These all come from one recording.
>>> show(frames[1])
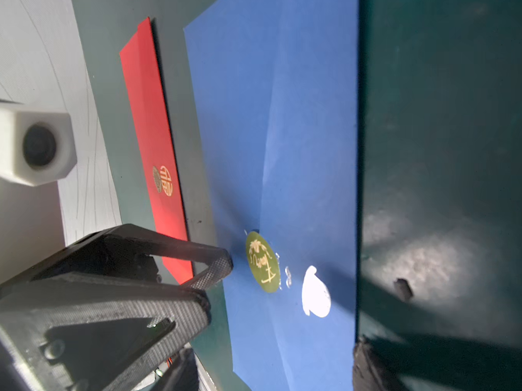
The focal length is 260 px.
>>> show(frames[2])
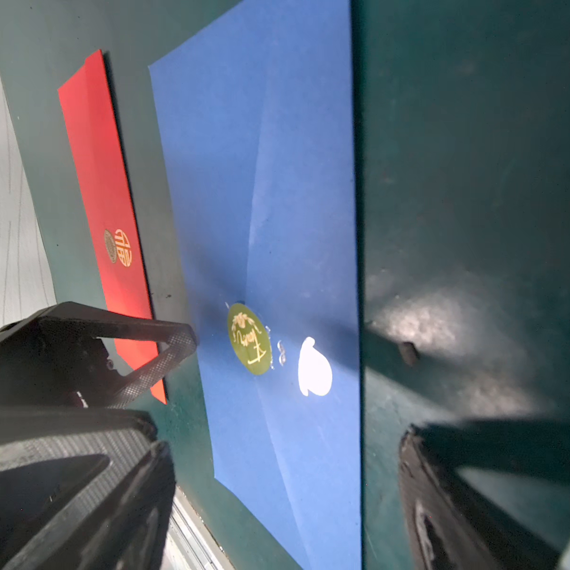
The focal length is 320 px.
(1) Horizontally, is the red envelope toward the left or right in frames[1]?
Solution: left
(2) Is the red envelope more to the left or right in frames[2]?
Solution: left
